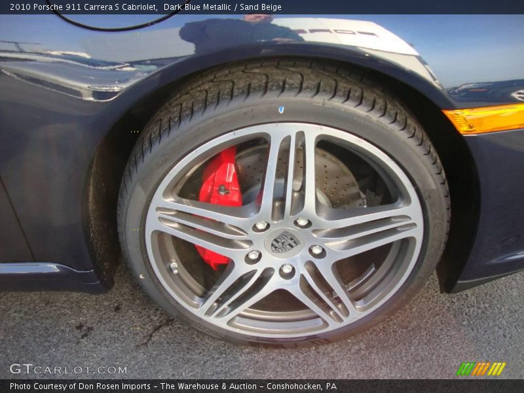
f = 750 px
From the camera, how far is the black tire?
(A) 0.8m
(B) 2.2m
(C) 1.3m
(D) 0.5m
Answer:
C
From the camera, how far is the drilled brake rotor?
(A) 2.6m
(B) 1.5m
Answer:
B
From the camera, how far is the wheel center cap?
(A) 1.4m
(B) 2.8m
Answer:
A
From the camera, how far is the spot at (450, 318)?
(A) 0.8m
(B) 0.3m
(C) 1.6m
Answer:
C
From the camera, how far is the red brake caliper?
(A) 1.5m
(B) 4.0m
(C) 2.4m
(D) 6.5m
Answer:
A
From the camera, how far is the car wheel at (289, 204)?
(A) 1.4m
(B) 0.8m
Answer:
A
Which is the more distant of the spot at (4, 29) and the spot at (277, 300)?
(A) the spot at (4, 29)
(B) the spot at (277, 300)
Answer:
B
